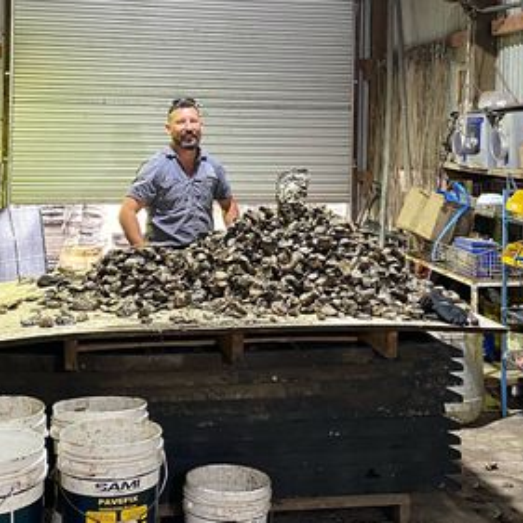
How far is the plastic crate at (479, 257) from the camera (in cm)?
590.6
